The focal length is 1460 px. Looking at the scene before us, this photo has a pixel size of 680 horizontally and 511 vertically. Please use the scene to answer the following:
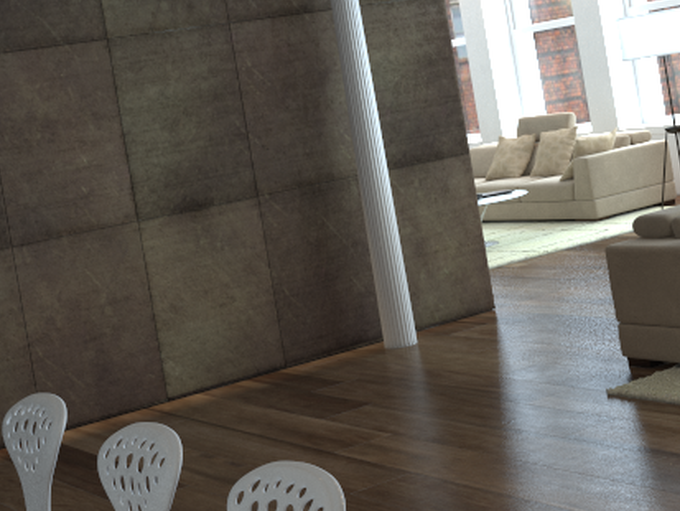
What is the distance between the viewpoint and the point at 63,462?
7.08 meters

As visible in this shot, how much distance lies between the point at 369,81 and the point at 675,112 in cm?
649

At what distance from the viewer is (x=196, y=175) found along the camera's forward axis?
816 centimetres

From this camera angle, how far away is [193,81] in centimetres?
814

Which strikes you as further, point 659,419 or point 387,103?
point 387,103

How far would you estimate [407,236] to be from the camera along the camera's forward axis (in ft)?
29.2

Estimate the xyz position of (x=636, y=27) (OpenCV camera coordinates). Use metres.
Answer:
(2.48, -1.91, 12.09)

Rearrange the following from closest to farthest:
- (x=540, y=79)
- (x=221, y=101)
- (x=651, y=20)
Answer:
(x=221, y=101), (x=651, y=20), (x=540, y=79)

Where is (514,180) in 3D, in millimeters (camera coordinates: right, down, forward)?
(1654, -713, 13821)

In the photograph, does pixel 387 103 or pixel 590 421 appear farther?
pixel 387 103

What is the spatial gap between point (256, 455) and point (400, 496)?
117cm

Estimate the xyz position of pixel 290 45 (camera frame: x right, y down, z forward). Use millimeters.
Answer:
(-289, -1226, 8462)

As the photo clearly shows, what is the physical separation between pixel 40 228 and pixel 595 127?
8143mm

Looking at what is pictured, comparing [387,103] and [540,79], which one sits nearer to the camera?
[387,103]

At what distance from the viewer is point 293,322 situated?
8.50 m

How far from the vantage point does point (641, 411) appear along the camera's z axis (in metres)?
6.20

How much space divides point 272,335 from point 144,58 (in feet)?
5.71

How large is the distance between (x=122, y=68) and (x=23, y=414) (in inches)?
159

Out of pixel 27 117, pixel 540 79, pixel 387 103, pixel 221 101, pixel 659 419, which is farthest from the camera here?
pixel 540 79

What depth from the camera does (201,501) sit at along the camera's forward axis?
597cm

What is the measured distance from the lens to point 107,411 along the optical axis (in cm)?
791

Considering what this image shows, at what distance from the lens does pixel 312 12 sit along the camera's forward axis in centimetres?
853

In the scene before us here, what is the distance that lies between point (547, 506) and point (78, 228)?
11.6 ft
